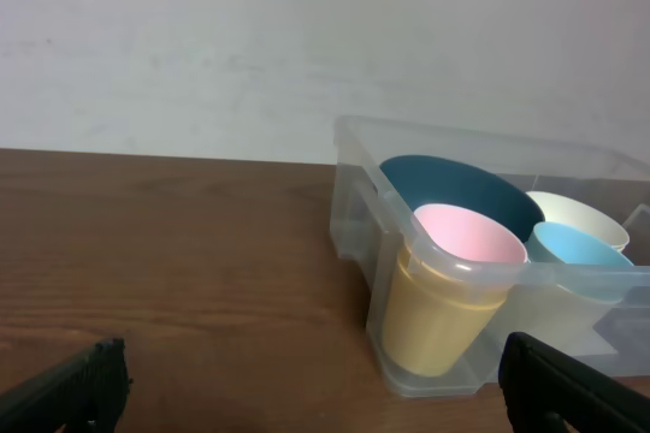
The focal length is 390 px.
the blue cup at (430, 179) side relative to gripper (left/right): right
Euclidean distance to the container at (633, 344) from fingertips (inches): 14
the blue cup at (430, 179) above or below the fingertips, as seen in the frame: above
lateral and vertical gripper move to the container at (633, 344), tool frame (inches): right 10 and down 6
